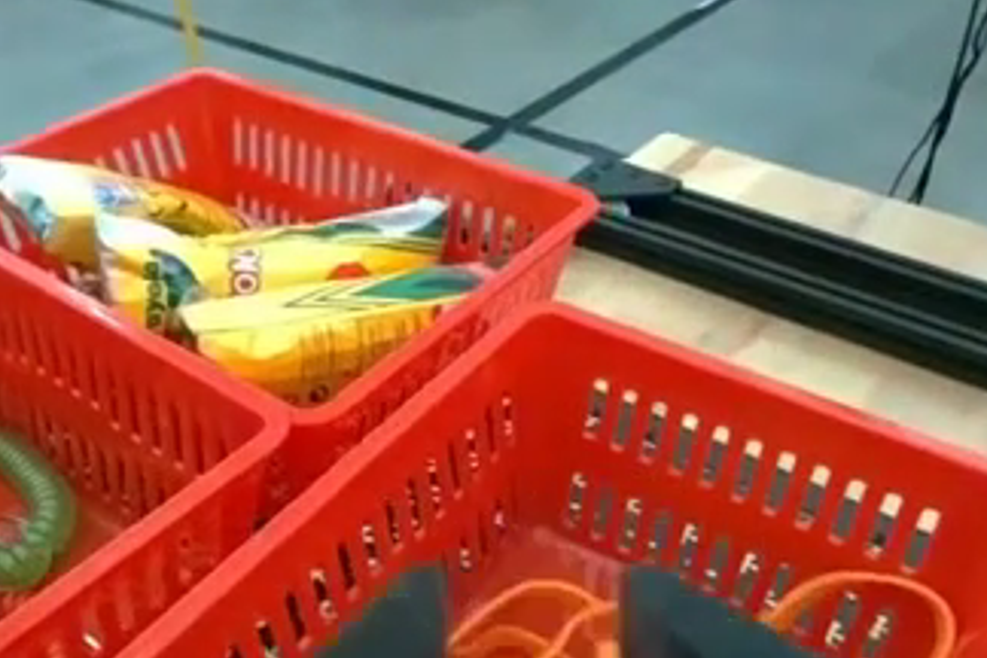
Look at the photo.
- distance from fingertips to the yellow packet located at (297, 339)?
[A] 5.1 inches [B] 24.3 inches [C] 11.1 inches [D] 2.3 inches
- A
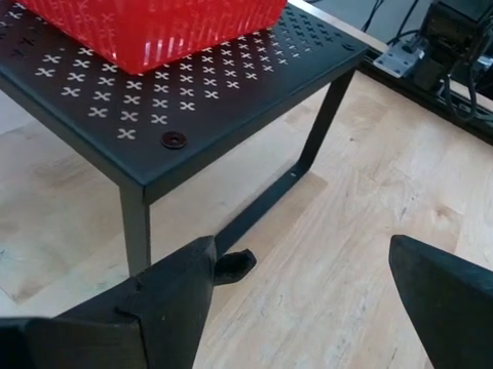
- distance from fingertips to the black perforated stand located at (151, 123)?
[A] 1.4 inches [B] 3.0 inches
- B
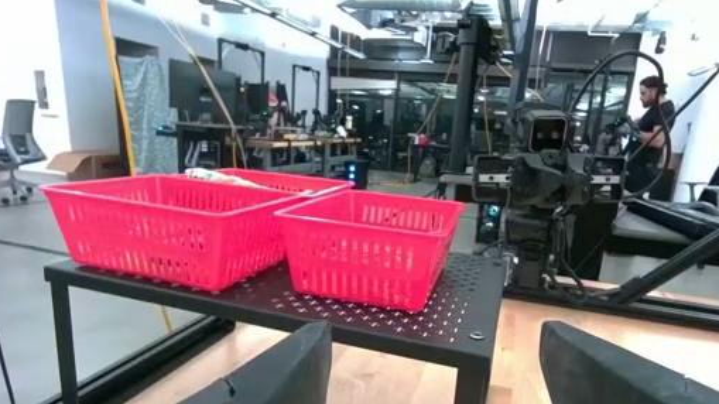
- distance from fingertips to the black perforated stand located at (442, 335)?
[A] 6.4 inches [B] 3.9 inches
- A
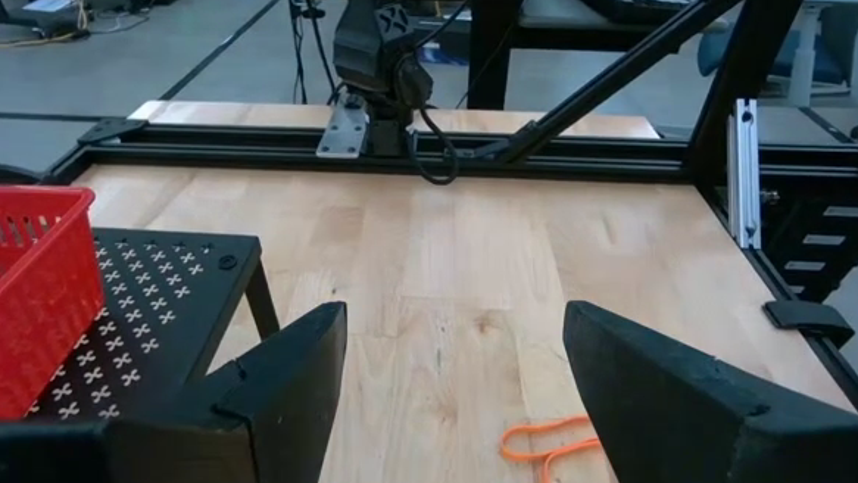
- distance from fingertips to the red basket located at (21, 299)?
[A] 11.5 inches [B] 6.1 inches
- B
